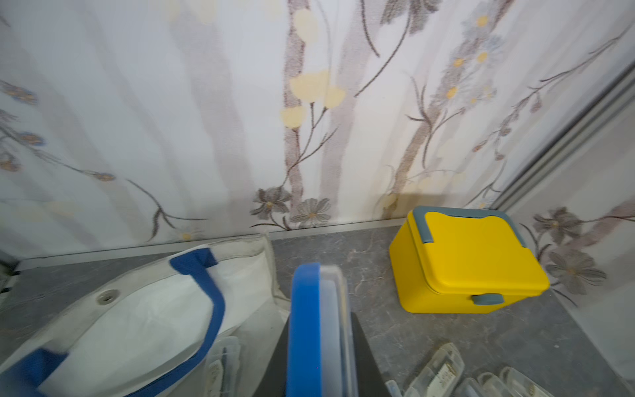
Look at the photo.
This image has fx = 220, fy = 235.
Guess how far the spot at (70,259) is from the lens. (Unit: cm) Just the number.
42.7
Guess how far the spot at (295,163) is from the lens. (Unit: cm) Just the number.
41.9
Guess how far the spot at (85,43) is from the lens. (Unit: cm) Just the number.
24.0
